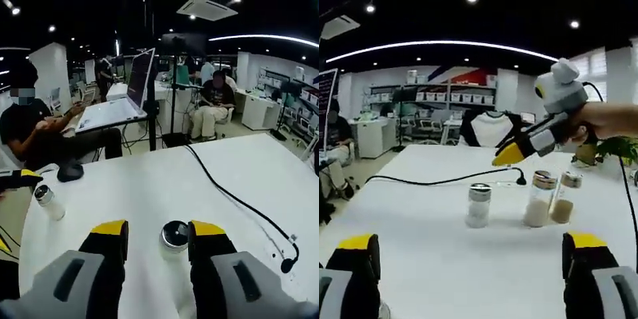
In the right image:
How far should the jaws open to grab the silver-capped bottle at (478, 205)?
About 4.0 cm
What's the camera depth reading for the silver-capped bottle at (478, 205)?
About 32.4 cm
